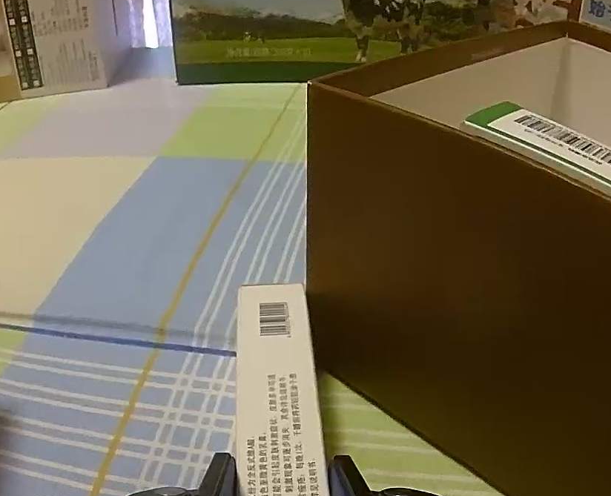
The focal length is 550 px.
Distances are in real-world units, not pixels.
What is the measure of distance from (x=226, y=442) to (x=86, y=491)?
5.7 cm

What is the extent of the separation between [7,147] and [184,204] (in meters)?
0.203

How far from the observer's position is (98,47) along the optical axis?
48.1cm

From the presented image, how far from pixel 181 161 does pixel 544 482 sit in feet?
1.003

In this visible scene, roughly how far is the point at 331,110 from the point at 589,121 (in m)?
0.249

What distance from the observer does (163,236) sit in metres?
0.306

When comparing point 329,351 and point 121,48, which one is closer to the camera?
point 329,351

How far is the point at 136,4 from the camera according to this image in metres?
1.321

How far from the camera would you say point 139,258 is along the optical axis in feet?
0.952

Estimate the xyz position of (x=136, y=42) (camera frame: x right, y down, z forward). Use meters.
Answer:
(-0.198, -0.253, 0.619)

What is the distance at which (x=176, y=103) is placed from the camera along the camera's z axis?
1.529 feet

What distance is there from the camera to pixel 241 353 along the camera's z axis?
0.545 feet

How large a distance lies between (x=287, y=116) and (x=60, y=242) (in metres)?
0.213

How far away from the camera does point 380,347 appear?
19.4cm

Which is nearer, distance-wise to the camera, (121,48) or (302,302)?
(302,302)

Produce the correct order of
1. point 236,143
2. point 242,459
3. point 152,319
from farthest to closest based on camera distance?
point 236,143 → point 152,319 → point 242,459

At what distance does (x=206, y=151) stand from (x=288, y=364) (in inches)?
10.13

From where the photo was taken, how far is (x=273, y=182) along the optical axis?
0.353m

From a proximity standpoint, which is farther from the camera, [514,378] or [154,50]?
[154,50]

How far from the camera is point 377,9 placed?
461mm

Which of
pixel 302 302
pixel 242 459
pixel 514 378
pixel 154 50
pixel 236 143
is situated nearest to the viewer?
pixel 242 459

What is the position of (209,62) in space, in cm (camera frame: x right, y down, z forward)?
(-8.6, -17.3, 48.9)

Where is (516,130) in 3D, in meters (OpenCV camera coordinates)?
(0.058, -0.034, 0.143)
